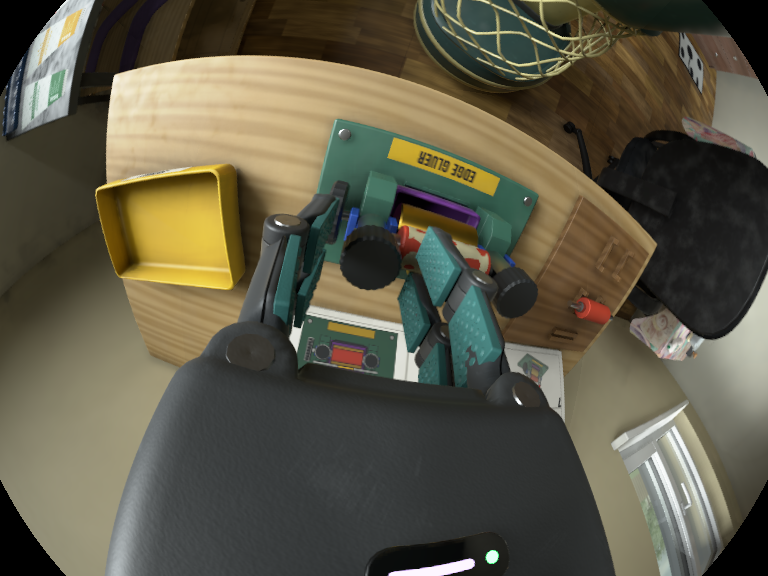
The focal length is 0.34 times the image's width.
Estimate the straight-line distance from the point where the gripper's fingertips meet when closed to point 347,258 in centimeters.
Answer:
1.3

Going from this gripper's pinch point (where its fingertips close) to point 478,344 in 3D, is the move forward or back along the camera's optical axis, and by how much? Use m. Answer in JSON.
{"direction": "back", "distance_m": 0.059}

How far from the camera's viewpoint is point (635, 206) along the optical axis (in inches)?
17.38

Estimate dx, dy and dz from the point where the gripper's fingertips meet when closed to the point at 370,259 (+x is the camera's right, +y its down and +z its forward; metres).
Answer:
(0.000, -0.004, 0.001)

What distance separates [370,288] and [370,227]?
0.033 metres

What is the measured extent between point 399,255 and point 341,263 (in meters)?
0.030

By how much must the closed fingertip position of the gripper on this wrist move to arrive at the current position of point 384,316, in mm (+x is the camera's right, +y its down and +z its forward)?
(7, 43, 168)

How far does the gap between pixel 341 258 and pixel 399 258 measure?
0.097 ft

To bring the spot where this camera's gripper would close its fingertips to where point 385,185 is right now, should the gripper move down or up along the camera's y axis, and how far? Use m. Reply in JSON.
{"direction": "up", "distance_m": 0.061}

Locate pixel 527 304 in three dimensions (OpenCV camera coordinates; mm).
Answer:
(97, 11, 156)

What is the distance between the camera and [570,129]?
0.763 metres

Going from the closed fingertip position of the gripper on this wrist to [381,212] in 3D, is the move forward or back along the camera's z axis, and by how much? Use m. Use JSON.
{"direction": "forward", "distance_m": 0.045}

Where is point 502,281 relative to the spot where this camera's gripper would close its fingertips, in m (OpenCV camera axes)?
(0.083, 0.006, 0.026)

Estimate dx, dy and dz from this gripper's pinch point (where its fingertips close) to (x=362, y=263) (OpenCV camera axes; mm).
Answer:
(-5, -2, 2)

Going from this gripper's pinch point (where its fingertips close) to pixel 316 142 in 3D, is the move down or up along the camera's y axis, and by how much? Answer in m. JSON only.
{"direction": "up", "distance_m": 0.113}

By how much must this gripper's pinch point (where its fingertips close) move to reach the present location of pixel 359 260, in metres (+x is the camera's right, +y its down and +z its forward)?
(-0.006, -0.004, 0.001)

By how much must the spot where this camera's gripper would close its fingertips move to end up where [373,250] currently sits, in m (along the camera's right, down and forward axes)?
(0.001, -0.008, -0.001)

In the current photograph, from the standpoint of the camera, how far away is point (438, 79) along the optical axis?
2.397 ft

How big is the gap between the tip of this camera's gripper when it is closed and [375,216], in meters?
0.055

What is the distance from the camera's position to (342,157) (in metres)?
0.189
